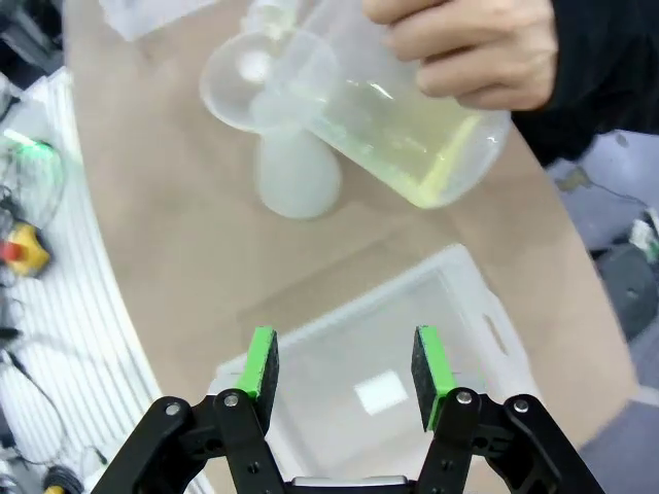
checking depth order, pixel (236, 175) or pixel (33, 384) nearer the camera?

pixel (236, 175)

If I drew a straight line from pixel (33, 384) to pixel (620, 290), how long would it be (cm)?

approximately 151.1 centimetres

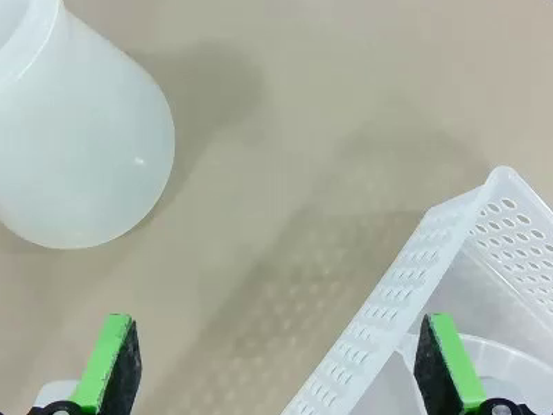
checking depth order, pixel (309, 121) or pixel (104, 218) nearer the camera?

pixel (104, 218)

If I drew a straight line from pixel (6, 15) to pixel (7, 67), how long would it be (cm)?

approximately 1.1 centimetres

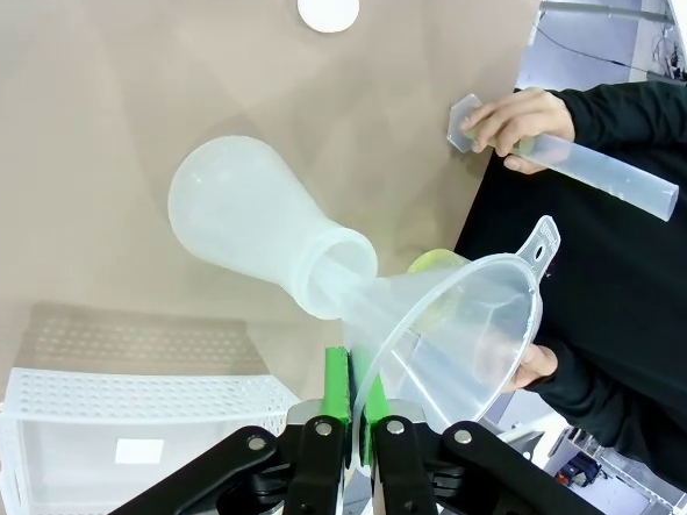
checking depth order, pixel (659, 45) or pixel (515, 213) nearer the camera?

pixel (515, 213)

If I drew a straight line from pixel (662, 434) to pixel (617, 49), how long would it be (cm)?

approximately 288.8 centimetres

